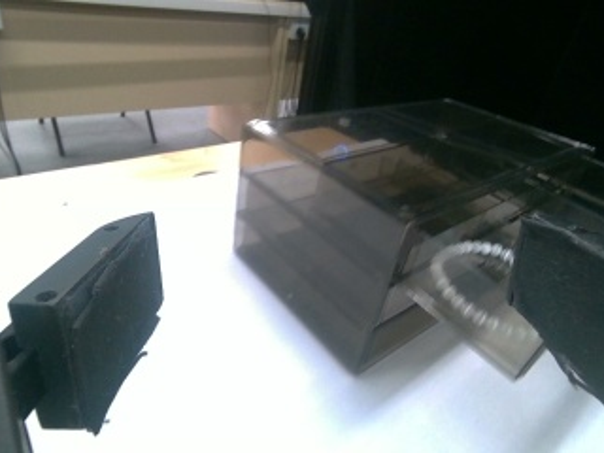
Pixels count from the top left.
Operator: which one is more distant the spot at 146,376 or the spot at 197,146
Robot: the spot at 197,146
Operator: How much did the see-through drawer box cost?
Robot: Can't tell from the photo.
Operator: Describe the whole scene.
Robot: A smoky, see-through box with drawers sits on a bright white surface, with a beaded loop by an open drawer. Two dark gripper fingers reach in from the left and right. Behind it are a tan desk or panel, some thin dark legs on a grey floor, and a black area at the upper right.
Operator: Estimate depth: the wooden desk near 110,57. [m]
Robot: 1.3 m
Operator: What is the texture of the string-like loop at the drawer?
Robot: It has a bumpy, beaded look, like a row of small pale beads.
